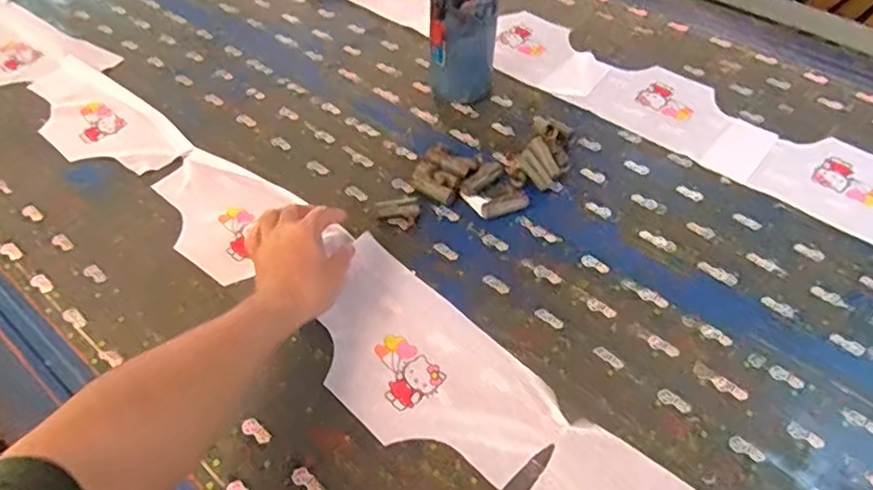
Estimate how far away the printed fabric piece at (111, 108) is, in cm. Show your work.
Edges: (34, 81), (161, 168)
Actual span ≈ 22.8 cm
Apparent span = √((161 − 34)² + (168 − 81)²) = 154 px
Focal length ≈ 590 px
Distance = focal length × actual span ÷ apparent span = 590 × 22.8 ÷ 154 = 87.4 cm
